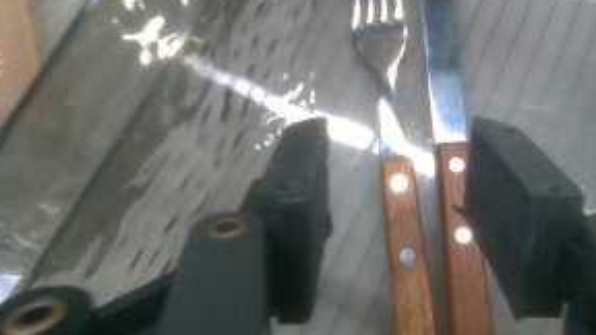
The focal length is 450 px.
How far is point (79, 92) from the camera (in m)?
0.141
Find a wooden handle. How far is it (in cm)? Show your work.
Pixel: (402, 220)
Endpoints: (389, 266), (424, 262)
Span in pixels = √((424 − 389)² + (266 − 262)²) = 35 px
True span ≈ 1.3 cm
Depth = focal length × true span / span in pixels = 450 × 1.3 / 35 = 16.7 cm
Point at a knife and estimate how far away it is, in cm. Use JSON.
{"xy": [472, 333], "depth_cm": 16.0}
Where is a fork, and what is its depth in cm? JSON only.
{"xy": [377, 7], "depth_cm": 21.2}
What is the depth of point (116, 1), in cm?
14.0
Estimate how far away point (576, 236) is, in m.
0.073
